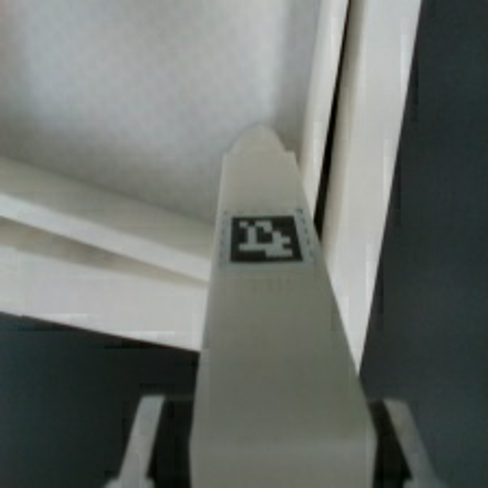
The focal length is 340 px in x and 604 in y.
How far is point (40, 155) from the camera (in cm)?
18.4
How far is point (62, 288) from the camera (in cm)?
17.1
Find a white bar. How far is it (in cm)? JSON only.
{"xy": [380, 42], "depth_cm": 14.1}
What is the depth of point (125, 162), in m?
0.183
